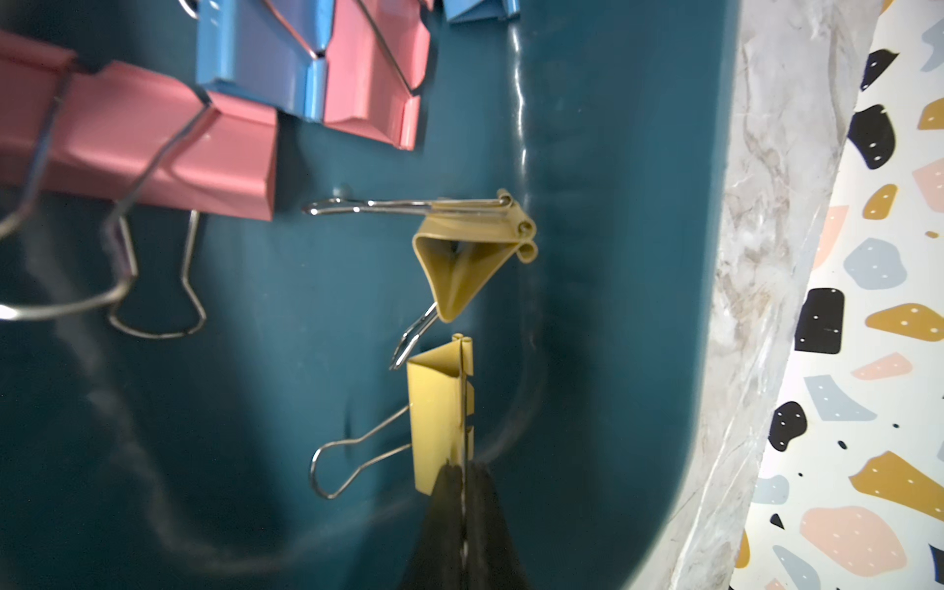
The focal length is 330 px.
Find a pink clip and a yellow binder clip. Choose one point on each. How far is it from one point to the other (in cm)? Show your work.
Pink clip: at (371, 107), depth ≈ 8.6 cm
Yellow binder clip: at (440, 408), depth ≈ 10.1 cm
Difference in the image plane ≈ 7.9 cm
Depth difference = 10.1 − 8.6 = 1.5 cm
Straight-line distance = √(difference in the image plane² + depth difference²) = √(7.9² + 1.5²) = 8.0 cm
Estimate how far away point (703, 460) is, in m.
0.255
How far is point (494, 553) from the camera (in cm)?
6.3
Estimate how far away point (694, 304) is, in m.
0.090
